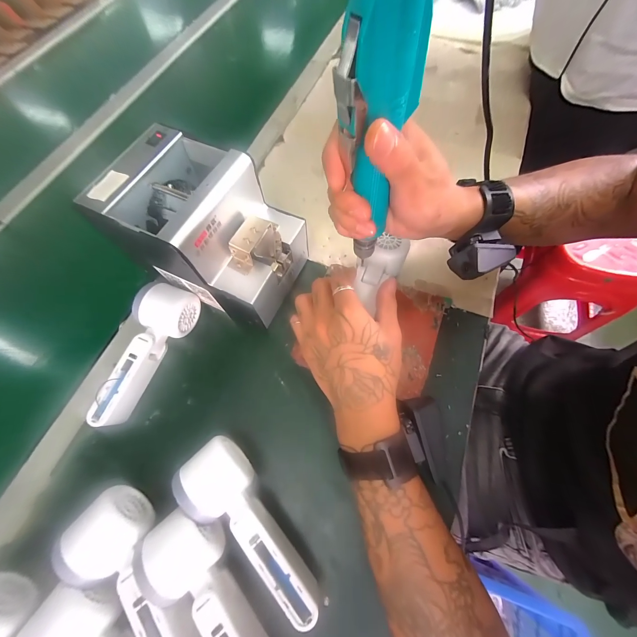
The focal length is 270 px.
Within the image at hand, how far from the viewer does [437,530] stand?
21.2 cm

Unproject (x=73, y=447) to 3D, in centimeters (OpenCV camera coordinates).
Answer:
(-26.8, 14.1, 29.8)

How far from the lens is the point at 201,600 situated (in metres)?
0.22

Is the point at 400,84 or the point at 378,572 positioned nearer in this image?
the point at 400,84

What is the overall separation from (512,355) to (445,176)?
37.3 cm

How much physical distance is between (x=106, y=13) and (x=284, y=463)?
121.7cm

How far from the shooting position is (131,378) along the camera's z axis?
0.29m

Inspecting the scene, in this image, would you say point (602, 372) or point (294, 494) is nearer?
point (294, 494)

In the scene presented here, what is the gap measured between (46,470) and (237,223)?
332mm

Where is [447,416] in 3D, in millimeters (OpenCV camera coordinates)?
(145, 111, 307)

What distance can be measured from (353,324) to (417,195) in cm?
11.0

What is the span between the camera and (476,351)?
332 millimetres

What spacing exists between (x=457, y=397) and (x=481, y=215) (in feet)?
0.64

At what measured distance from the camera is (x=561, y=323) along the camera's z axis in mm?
1048

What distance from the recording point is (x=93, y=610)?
0.21m

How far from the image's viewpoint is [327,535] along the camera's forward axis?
27.1 centimetres

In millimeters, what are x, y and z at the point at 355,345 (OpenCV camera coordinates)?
(32, 23, 237)

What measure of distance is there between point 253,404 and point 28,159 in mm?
1280

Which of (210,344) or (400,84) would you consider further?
(210,344)

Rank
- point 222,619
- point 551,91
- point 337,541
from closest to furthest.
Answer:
point 222,619 → point 337,541 → point 551,91

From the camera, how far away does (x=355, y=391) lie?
0.778 ft

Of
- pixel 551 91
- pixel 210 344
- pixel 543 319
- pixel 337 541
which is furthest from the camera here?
pixel 543 319

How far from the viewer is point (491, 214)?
24.8 cm
